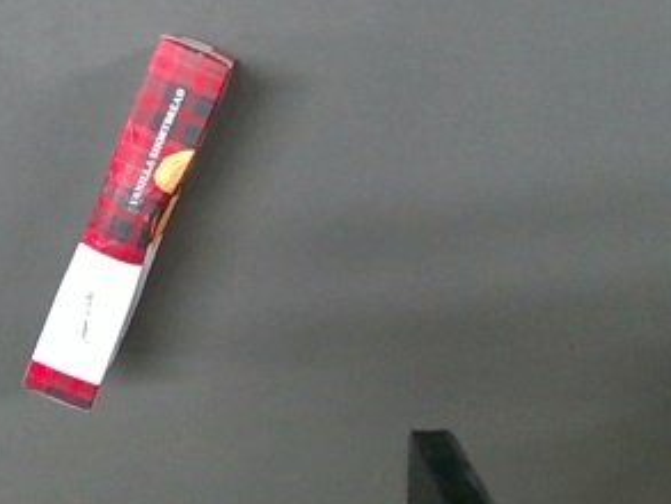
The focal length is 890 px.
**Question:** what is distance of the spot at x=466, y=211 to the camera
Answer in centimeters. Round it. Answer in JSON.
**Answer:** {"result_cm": 58}

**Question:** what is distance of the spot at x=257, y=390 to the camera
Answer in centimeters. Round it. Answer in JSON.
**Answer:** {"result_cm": 59}

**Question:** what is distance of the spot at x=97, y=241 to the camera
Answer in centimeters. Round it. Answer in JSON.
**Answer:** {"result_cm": 48}

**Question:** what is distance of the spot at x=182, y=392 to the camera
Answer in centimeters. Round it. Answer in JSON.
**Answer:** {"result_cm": 58}

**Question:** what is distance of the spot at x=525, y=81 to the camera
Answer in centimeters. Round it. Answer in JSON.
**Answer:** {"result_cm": 56}

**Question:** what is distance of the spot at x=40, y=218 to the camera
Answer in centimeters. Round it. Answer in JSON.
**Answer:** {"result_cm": 55}

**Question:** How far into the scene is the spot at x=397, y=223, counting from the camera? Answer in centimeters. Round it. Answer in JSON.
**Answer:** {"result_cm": 57}

